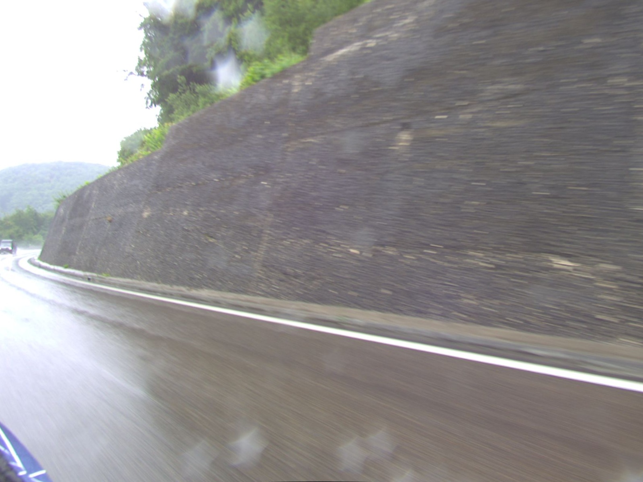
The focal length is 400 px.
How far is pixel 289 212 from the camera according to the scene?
35.7ft

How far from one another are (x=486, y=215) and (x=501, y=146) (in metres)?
1.32

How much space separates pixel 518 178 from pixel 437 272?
2151 millimetres

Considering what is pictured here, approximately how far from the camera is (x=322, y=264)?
31.5ft

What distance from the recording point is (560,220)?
6375 mm

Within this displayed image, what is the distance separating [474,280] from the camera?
23.2 feet

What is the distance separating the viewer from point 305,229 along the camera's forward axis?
10.4 m

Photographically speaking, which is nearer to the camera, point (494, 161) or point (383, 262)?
point (494, 161)

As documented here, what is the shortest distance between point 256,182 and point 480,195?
23.7 feet

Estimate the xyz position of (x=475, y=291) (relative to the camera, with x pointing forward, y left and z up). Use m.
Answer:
(6.97, -2.68, -0.85)

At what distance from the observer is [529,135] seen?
275 inches

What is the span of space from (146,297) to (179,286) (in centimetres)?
164

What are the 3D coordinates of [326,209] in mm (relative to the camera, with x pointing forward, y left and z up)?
(10058, -141, 784)

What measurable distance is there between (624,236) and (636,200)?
0.54 m

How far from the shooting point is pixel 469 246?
7.31 meters

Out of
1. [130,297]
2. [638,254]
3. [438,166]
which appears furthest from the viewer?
[130,297]

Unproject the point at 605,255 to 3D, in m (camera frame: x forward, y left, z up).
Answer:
(5.86, -4.15, -0.21)

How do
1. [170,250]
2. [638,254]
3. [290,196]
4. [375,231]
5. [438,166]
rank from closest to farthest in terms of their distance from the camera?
[638,254] → [438,166] → [375,231] → [290,196] → [170,250]

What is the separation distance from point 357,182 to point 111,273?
15142 mm

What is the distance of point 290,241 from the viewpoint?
1066 cm

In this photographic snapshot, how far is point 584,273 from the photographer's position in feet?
19.6

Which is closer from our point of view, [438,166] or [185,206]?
[438,166]

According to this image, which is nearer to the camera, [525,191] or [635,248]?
[635,248]
